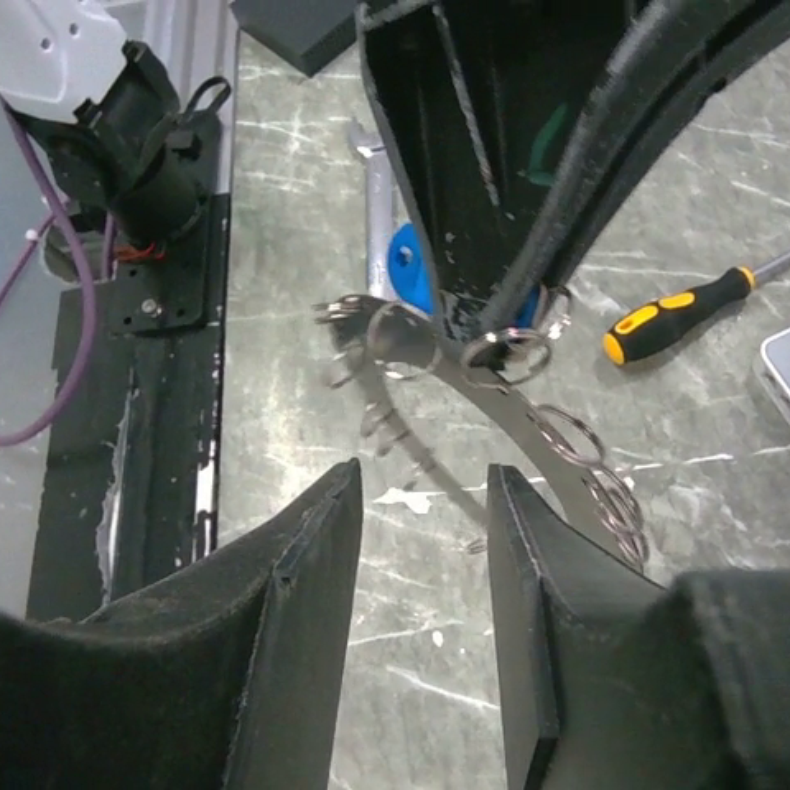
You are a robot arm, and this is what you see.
Depth to the screwdriver near 650,329, please. A rough figure will do. Write numbers in words. four hundred thirty-one millimetres
Should the hand be moved left or right to match up with the screwdriver near 650,329? right
